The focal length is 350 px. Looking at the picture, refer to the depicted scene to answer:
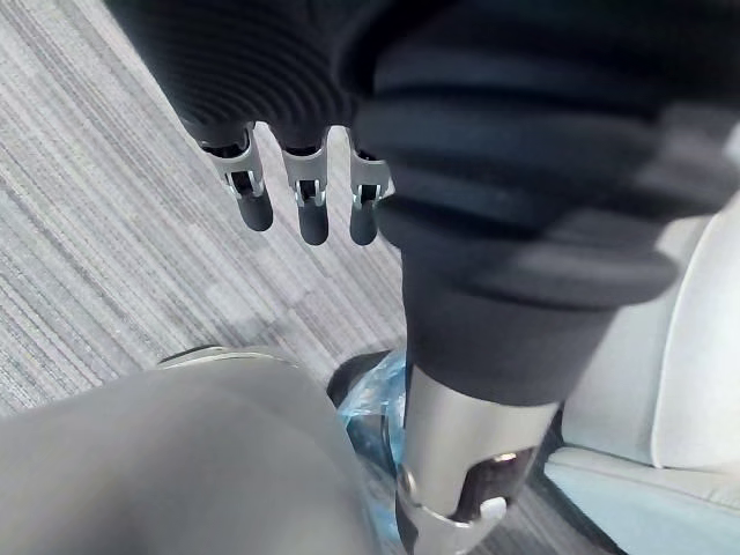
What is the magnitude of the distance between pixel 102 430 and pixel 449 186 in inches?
7.98

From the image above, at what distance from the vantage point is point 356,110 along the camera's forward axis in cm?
6.1

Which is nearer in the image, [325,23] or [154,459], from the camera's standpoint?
[325,23]

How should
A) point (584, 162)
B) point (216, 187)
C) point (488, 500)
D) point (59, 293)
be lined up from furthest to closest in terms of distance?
1. point (216, 187)
2. point (59, 293)
3. point (488, 500)
4. point (584, 162)

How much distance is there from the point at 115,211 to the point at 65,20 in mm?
297

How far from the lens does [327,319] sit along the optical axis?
62.4 cm

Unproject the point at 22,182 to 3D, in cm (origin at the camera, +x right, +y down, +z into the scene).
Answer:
(-47.6, -14.2, 46.3)

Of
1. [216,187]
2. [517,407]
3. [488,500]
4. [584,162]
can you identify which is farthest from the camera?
[216,187]

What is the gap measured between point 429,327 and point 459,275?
0.01 m

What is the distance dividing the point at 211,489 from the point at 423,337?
5.73 inches

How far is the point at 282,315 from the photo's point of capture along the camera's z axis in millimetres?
590

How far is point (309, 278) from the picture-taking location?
61.9 centimetres

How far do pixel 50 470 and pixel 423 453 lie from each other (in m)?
0.16

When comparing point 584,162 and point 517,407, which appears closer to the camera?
point 584,162

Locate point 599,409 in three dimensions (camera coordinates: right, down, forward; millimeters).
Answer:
(357, 196, 566)

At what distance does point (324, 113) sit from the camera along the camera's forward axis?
0.07 metres

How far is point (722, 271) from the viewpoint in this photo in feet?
1.82

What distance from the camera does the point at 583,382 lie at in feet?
2.00

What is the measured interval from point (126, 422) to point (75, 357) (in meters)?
0.40

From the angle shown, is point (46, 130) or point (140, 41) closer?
point (140, 41)

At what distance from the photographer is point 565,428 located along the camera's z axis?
61.6 centimetres

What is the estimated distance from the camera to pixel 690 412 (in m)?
0.47

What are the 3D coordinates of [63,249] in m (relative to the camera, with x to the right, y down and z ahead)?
(-0.428, -0.053, 0.474)
